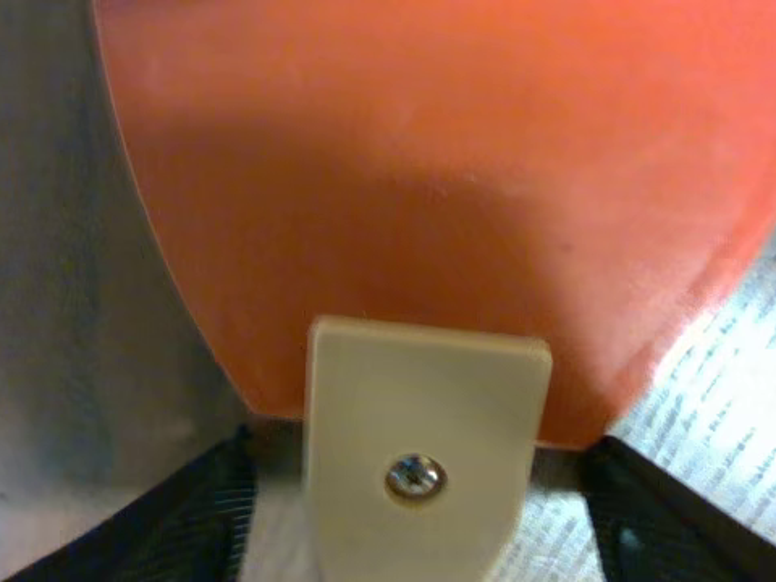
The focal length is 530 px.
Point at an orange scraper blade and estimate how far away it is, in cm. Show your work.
Location: (510, 167)
Edge pixels: (152, 223), (773, 223)
Span in the image = 773 - 152 = 621 px
Physical span ≈ 9.5 cm
Depth = focal length · physical span / span in the image = 530 · 9.5 / 621 = 8.1 cm
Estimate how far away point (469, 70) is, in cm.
7.2
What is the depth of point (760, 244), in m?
0.084
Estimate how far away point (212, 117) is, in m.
0.074
